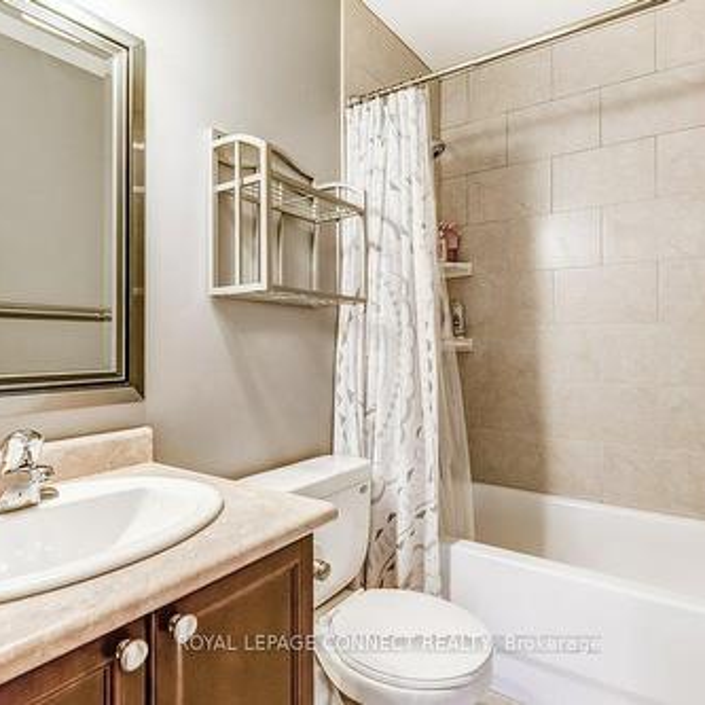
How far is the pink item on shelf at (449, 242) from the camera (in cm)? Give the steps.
Opposite edges: (449, 222), (451, 262)
True size ≈ 19.5 cm
Apparent size = √((451 - 449)² + (262 - 222)²) = 40 px
Focal length ≈ 510 px
Depth = focal length · true size / apparent size = 510 · 19.5 / 40 = 248.6 cm
